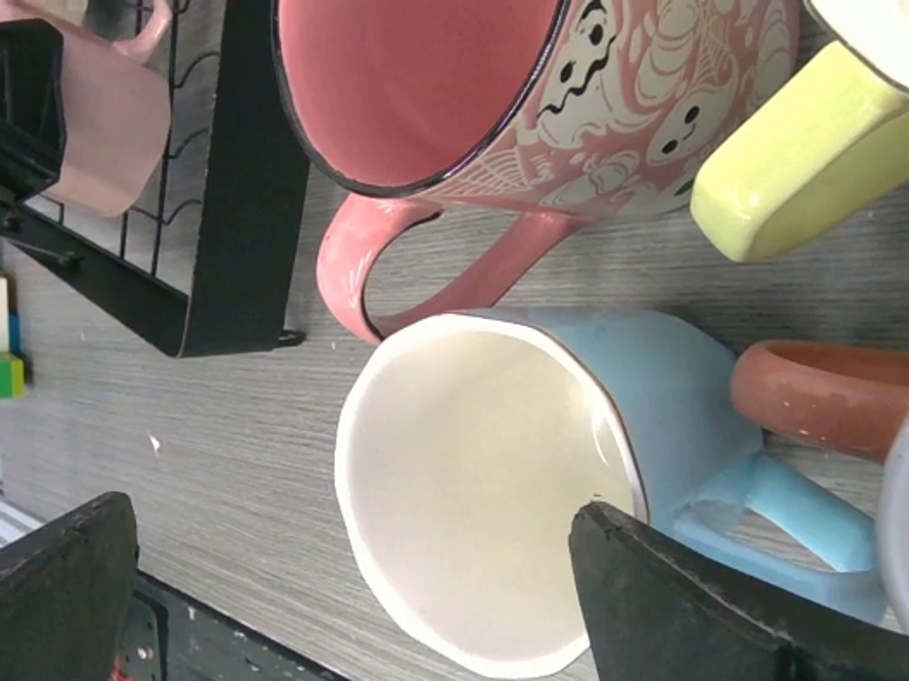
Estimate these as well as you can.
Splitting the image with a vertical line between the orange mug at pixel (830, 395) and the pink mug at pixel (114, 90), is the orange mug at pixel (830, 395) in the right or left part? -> Right.
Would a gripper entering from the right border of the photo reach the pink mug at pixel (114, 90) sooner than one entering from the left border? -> No.
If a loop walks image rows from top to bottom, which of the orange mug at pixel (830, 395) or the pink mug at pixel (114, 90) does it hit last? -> The orange mug.
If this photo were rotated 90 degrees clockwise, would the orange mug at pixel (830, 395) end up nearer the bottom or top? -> Bottom.
